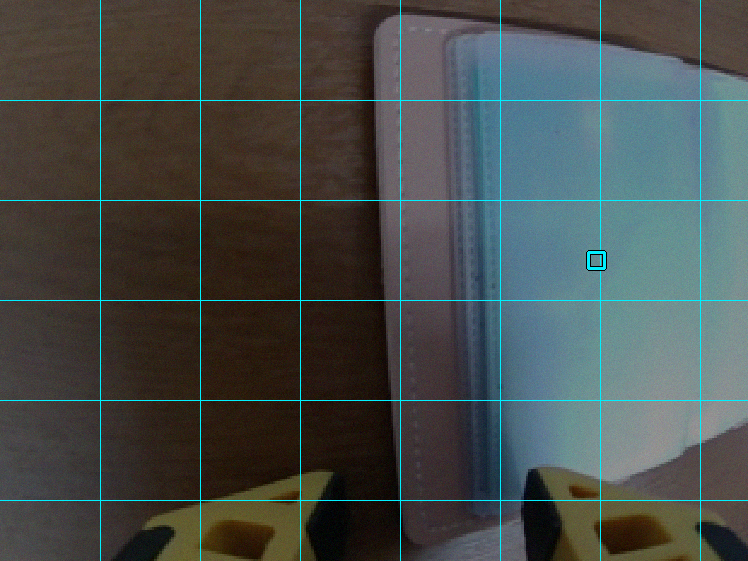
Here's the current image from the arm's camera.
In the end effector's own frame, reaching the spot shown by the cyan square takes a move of 1.1 inches right, 1.3 inches up and 1.1 inches forward.
